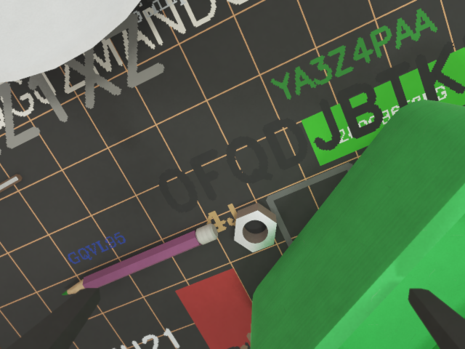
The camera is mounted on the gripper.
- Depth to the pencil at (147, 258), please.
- The depth is 17.6 centimeters.
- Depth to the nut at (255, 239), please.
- The depth is 17.1 centimeters.
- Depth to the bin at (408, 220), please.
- The depth is 10.1 centimeters.
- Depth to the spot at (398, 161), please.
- The depth is 12.5 centimeters.
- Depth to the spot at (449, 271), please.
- The depth is 17.0 centimeters.
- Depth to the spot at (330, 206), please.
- The depth is 15.9 centimeters.
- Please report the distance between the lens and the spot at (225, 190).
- The depth is 17.0 centimeters.
